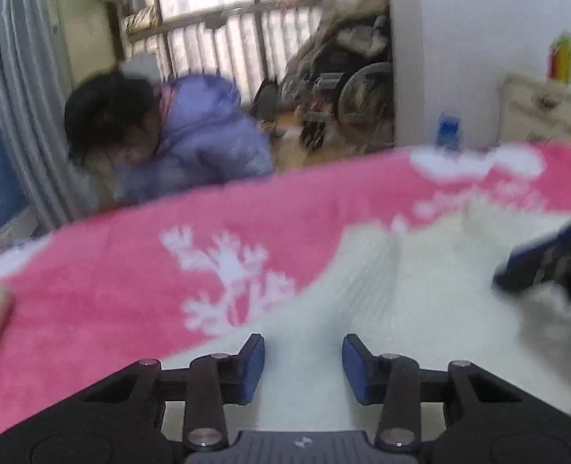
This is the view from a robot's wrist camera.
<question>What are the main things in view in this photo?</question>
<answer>Black gripper fingers, pale fabric, a pink patterned cover, a dark-haired person, a wheel, a cream drawer unit</answer>
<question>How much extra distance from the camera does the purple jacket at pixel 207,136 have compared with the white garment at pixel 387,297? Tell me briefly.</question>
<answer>Around 51.9 cm, I think.</answer>
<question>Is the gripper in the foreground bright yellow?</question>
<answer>No, the gripper is black.</answer>
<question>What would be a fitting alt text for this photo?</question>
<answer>Black gripper fingers reach over pale cloth on a pink patterned cover while a person bends down in the background.</answer>
